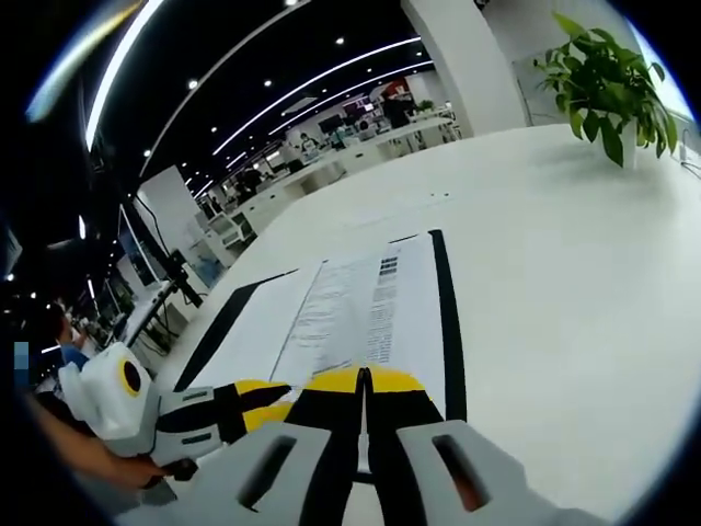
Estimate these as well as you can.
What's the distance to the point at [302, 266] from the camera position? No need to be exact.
0.44 meters
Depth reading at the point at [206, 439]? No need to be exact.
0.10 meters
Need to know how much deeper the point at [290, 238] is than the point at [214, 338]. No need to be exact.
0.25 meters
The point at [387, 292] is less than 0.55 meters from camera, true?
yes
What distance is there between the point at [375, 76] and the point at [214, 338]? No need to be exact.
6.85 meters
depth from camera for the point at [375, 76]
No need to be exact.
4.62 meters
